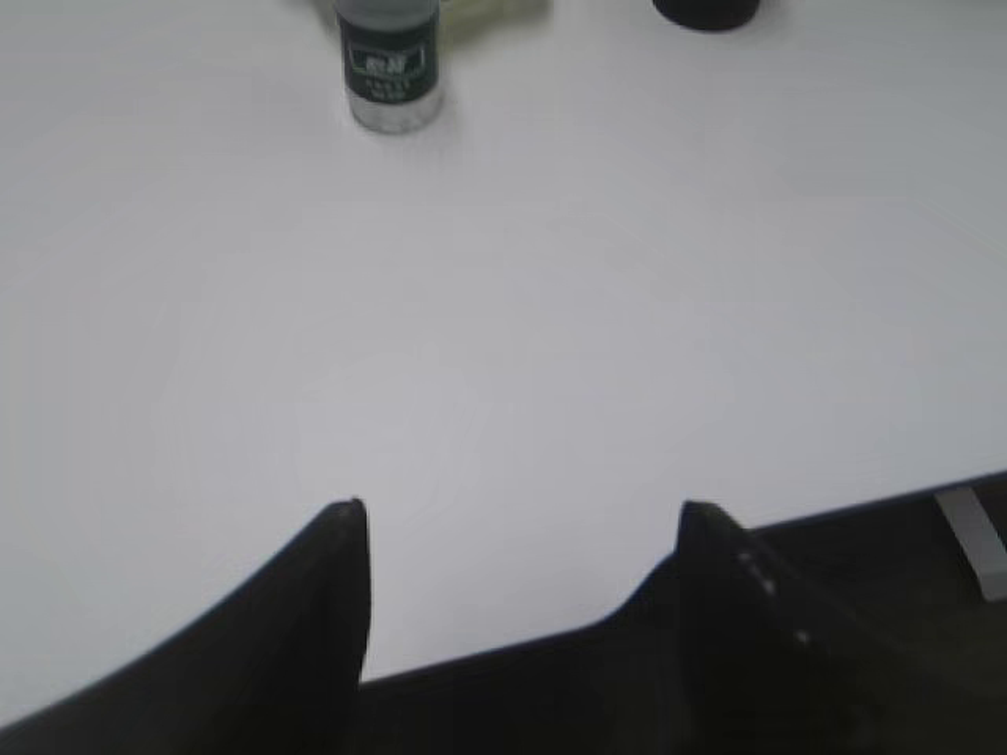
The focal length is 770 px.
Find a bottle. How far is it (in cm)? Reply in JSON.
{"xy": [389, 35], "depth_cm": 42.3}
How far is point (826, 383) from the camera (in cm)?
40.2
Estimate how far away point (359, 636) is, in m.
0.11
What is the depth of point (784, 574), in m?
0.09
